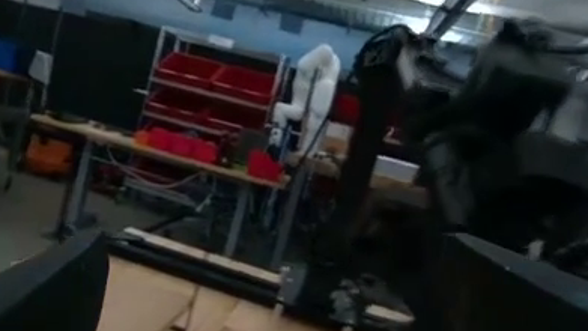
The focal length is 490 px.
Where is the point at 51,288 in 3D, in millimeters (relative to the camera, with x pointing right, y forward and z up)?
(-39, 75, -20)

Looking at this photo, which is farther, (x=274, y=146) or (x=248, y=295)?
(x=274, y=146)

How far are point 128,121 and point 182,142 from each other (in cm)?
79.9

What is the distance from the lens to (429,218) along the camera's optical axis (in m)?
0.31

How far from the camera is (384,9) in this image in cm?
509.5

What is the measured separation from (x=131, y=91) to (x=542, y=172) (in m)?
4.07

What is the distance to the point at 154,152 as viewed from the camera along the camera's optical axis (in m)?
3.36

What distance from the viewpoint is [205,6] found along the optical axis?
5291 mm

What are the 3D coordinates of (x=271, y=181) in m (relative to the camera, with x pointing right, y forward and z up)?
(-0.157, 3.210, -0.104)

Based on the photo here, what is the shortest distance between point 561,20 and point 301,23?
2400mm

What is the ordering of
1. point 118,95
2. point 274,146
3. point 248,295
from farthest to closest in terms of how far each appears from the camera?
point 118,95 > point 274,146 > point 248,295

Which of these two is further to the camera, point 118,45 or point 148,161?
point 118,45

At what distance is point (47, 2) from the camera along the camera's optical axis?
197.63 inches

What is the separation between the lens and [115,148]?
3648mm

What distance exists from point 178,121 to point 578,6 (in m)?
3.55

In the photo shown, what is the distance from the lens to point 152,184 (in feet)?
12.27

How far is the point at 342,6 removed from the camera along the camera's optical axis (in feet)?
16.80

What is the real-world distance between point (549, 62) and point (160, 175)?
11.859ft

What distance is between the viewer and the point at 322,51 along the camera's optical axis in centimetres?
298.7

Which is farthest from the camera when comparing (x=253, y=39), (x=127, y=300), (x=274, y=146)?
(x=253, y=39)

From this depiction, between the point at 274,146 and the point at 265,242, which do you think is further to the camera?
the point at 265,242

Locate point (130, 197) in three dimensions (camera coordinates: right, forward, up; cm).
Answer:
(-140.8, 404.5, -27.6)

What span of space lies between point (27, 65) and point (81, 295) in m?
4.52
